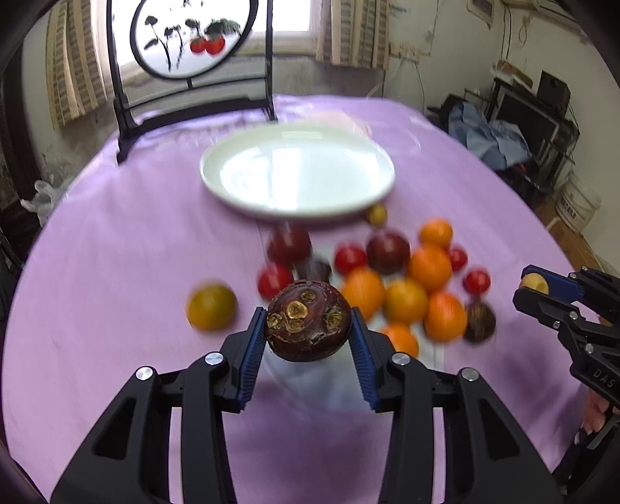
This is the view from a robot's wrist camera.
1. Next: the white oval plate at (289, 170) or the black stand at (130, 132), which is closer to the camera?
the white oval plate
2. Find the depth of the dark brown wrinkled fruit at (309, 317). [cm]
10.5 cm
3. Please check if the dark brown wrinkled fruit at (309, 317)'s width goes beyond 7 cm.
nope
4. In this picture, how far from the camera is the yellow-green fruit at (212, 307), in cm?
15.6 cm
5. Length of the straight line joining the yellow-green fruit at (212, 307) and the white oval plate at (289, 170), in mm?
224 mm
